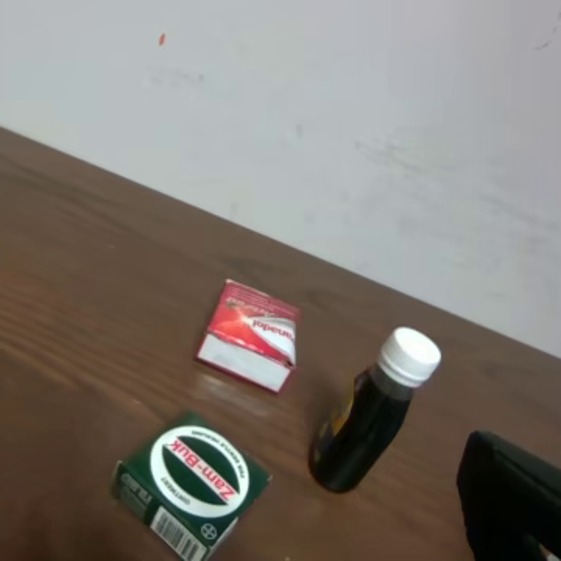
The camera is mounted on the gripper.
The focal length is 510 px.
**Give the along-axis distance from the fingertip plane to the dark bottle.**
0.159 m.

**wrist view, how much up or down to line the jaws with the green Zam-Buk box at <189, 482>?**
0.133 m down.

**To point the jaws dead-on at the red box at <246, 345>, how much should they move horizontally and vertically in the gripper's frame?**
0.027 m to the right, then 0.130 m down.

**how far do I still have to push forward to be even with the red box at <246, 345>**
0.238 m.

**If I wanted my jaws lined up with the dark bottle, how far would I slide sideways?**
0.087 m to the right.

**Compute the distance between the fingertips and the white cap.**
0.213 m.

